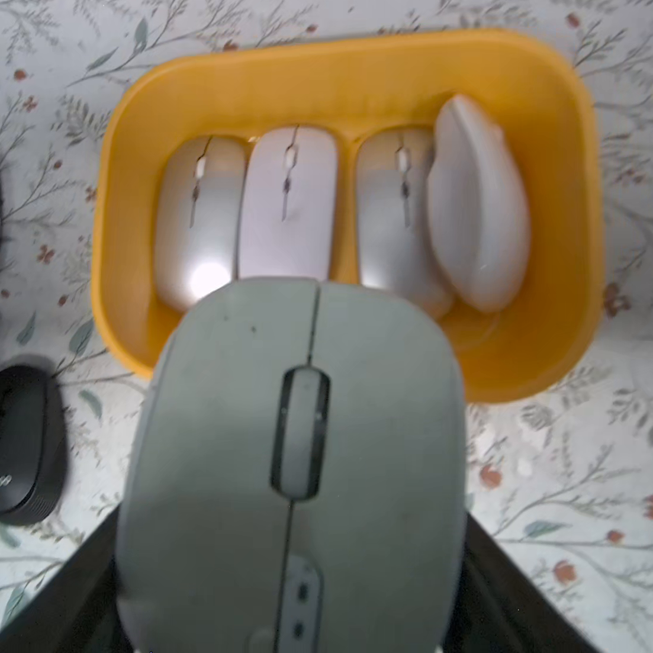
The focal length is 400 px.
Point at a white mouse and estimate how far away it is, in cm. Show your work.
Position in the image: (290, 200)
Edges: (243, 200), (334, 206)
Apparent span = √((334 − 243)² + (206 − 200)²) = 91 px
True span ≈ 5.7 cm
Distance = focal length × true span ÷ apparent span = 400 × 5.7 ÷ 91 = 25.1 cm
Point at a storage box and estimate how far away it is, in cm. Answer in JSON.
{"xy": [356, 54], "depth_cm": 20.3}
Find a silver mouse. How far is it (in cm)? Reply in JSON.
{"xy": [199, 220], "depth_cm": 24.9}
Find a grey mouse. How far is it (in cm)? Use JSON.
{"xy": [295, 436], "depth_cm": 6.9}
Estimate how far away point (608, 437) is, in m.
0.223
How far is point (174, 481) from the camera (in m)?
0.069
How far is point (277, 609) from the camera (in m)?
0.064
